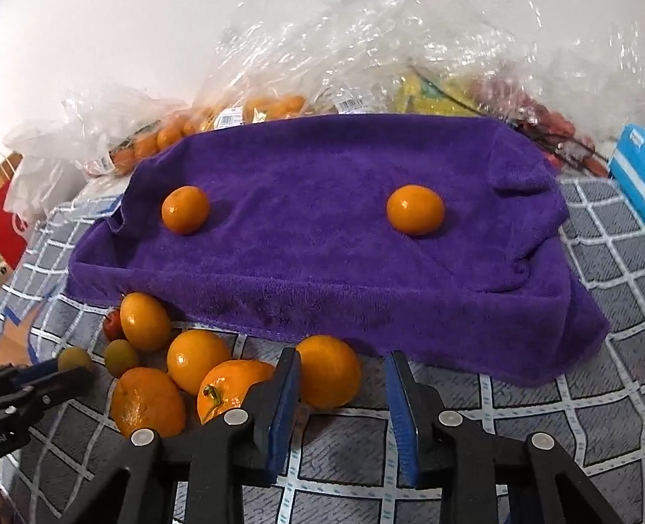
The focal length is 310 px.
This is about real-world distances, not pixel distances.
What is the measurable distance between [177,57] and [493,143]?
466 mm

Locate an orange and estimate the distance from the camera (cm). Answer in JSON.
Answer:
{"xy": [330, 370], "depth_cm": 11.7}

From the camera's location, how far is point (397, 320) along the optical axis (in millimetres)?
132

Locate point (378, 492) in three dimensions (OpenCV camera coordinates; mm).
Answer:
(22, 93, 101)

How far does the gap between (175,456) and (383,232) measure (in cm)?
17.3

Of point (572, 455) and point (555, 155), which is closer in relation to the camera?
point (572, 455)

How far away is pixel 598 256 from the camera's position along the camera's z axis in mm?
156

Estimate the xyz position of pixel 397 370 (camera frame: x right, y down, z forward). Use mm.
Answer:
(24, 36, 96)

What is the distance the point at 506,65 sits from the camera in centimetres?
21.1

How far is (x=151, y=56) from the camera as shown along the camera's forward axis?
0.380 m

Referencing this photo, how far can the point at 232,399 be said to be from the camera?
0.106 meters

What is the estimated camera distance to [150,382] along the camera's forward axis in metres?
0.127

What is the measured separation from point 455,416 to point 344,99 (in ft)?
1.032

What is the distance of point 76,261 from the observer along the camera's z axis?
0.198m

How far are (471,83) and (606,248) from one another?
0.195 meters

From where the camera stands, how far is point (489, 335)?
0.119 meters

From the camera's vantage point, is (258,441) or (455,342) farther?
(455,342)

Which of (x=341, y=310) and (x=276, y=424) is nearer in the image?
(x=276, y=424)
